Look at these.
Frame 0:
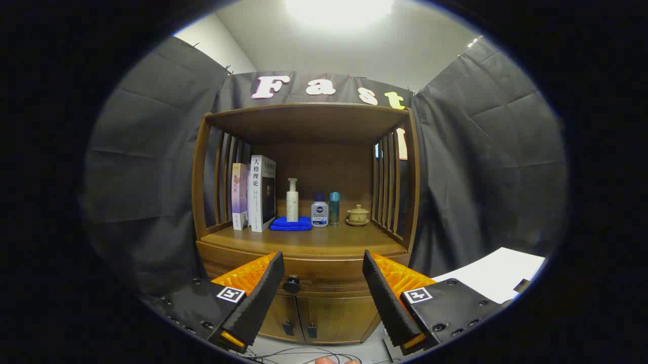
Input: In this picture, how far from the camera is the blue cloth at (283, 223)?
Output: approx. 495 millimetres
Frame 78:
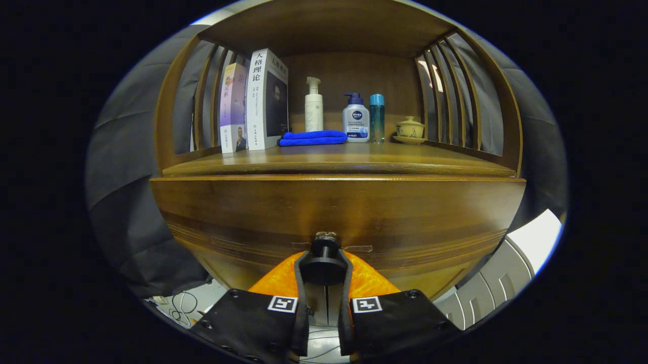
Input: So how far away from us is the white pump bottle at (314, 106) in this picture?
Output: approx. 331 millimetres
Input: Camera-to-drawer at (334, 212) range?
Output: approx. 133 millimetres
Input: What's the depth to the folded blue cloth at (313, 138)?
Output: approx. 305 millimetres
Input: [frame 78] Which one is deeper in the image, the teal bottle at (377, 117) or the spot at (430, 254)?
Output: the teal bottle at (377, 117)
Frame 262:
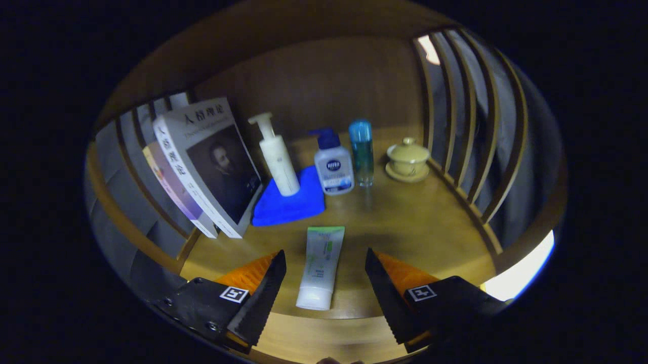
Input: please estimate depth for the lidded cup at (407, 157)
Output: approx. 258 millimetres
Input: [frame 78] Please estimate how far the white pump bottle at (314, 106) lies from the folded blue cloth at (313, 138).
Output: approx. 104 millimetres
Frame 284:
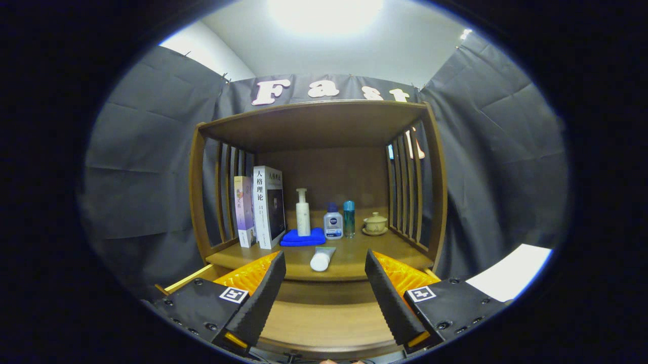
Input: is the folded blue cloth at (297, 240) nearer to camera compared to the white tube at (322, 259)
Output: no
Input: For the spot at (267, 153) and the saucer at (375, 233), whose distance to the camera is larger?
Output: the spot at (267, 153)
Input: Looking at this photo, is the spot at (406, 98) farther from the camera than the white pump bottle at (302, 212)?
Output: yes
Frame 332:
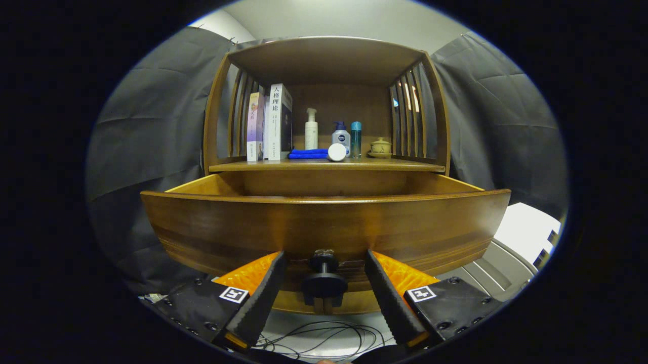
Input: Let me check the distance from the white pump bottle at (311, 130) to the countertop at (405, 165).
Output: approx. 336 millimetres
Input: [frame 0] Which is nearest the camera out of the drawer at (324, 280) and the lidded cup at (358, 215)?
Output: the drawer
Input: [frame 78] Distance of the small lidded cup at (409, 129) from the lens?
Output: approx. 333 millimetres
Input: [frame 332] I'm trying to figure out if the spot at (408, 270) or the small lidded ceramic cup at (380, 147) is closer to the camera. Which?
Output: the spot at (408, 270)
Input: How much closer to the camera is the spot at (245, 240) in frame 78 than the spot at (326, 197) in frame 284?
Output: 462 millimetres
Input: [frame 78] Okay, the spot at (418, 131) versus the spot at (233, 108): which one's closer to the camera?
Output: the spot at (233, 108)
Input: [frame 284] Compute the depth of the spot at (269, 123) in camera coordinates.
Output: approx. 353 millimetres
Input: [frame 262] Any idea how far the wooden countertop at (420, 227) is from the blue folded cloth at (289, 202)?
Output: approx. 215 millimetres
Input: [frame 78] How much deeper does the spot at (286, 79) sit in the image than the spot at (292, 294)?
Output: approx. 262 millimetres
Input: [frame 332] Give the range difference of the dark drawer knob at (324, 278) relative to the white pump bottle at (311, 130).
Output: approx. -397 millimetres
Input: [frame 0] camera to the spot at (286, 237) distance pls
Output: approx. 421 millimetres
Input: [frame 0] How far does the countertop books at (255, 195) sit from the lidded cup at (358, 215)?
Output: approx. 343 millimetres
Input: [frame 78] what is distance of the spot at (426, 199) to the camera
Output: approx. 123 millimetres
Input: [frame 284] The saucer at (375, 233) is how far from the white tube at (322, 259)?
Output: approx. 265 millimetres
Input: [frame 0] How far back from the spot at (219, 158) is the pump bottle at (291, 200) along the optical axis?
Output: approx. 142 millimetres
